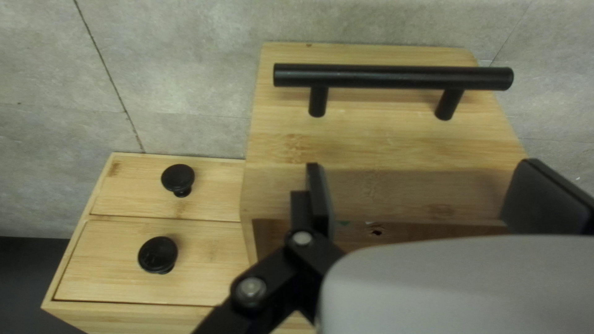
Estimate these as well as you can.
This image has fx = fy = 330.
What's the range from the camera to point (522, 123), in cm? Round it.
31
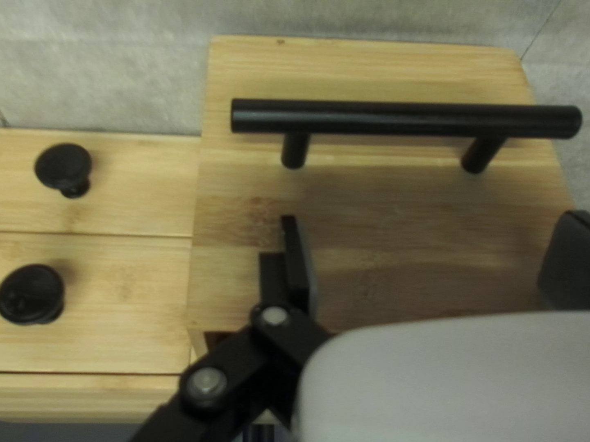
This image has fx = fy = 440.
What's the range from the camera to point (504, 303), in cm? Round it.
16
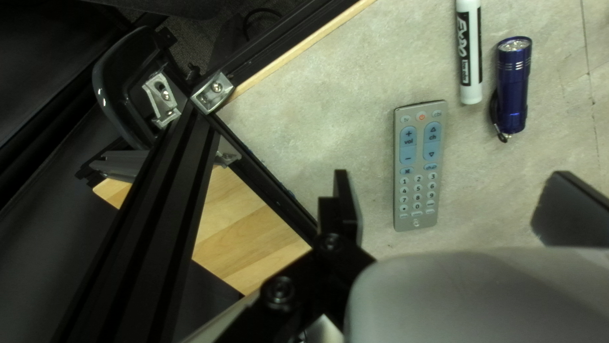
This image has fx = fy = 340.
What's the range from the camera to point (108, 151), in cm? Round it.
32
